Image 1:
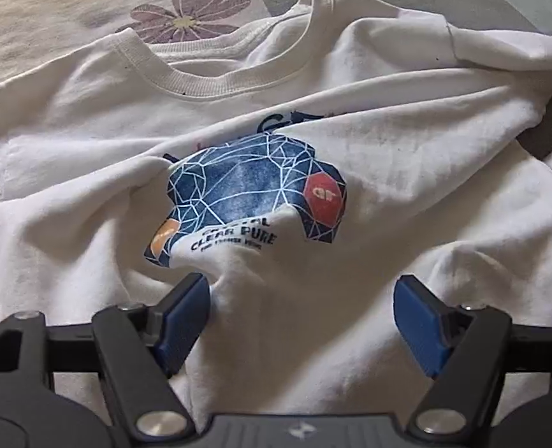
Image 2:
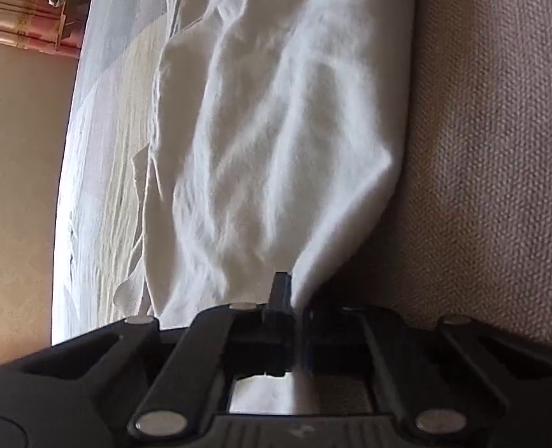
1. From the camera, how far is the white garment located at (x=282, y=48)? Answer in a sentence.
Seen from the camera, the white garment located at (x=282, y=48) lies at a depth of 0.171 m.
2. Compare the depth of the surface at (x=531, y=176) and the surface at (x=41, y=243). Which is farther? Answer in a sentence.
Comparing the surface at (x=531, y=176) with the surface at (x=41, y=243), the object at greater depth is the surface at (x=41, y=243).
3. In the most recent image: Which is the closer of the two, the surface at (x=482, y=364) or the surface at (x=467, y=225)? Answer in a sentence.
From the camera's viewpoint, the closer of the surface at (x=482, y=364) and the surface at (x=467, y=225) is the surface at (x=482, y=364).
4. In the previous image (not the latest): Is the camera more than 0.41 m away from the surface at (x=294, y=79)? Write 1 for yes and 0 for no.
0
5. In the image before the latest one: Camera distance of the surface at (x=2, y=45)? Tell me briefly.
The depth at the surface at (x=2, y=45) is 0.322 m.
